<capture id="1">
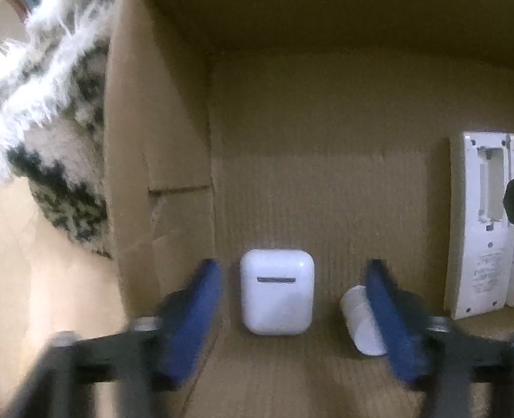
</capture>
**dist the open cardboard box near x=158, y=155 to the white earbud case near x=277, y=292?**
Close to 9.9 centimeters.

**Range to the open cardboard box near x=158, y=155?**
Close to 11.6 centimeters.

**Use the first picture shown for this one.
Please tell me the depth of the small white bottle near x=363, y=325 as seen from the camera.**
Maybe 14.0 centimeters.

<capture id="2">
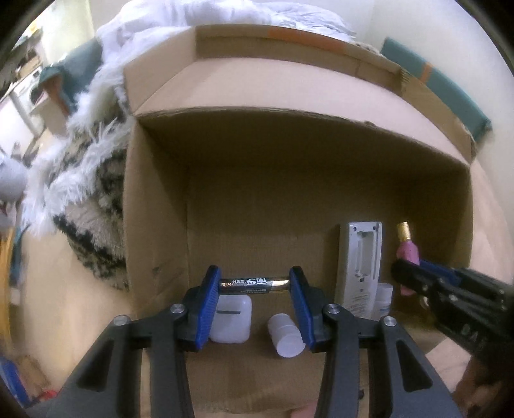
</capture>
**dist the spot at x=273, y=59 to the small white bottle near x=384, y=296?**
Best guess: 29.4 centimeters.

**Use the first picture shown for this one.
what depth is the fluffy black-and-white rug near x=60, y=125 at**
It's 16.2 centimeters away.

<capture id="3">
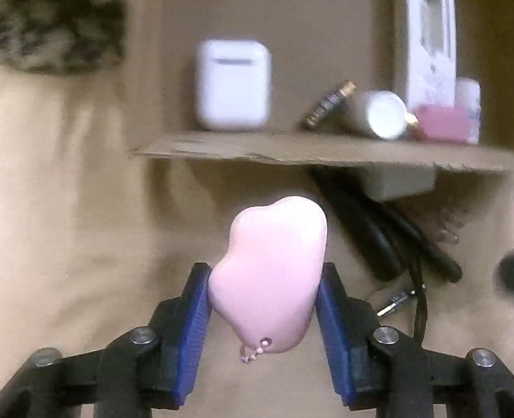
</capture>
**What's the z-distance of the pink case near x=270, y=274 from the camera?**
10.7 centimeters.

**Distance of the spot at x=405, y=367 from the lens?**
Approximately 6.6 centimeters.

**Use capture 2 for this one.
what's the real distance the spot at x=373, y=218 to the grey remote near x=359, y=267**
That's roughly 5.8 centimeters.

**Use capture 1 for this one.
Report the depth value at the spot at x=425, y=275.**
I'd estimate 17.1 centimeters.

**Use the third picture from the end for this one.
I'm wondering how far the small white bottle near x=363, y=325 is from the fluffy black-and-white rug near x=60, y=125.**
The distance is about 21.3 centimeters.

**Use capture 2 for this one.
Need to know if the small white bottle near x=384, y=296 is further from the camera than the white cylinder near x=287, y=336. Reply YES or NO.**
YES.

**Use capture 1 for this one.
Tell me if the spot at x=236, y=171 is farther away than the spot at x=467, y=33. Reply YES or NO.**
YES.

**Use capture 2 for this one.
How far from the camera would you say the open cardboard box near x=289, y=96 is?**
Roughly 9.4 centimeters from the viewpoint.

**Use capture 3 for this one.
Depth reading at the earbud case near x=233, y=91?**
The camera is 18.4 centimeters from the earbud case near x=233, y=91.

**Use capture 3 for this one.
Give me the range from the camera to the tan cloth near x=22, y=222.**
It's roughly 17.2 centimeters from the lens.

